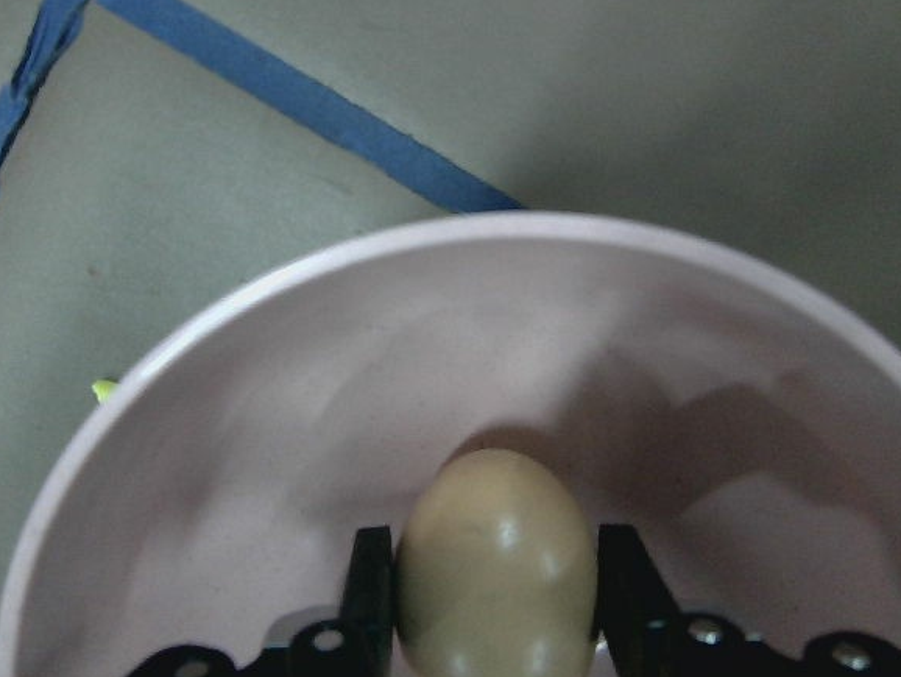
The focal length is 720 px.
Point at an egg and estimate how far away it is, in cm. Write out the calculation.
Location: (498, 545)
Opposite edges: (396, 567), (596, 567)
Span in the image = 596 - 396 = 200 px
True span ≈ 3.8 cm
Depth = focal length × true span / span in the image = 720 × 3.8 / 200 = 13.7 cm
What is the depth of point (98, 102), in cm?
16.0
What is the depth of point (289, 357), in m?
0.137
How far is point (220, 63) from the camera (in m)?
0.158
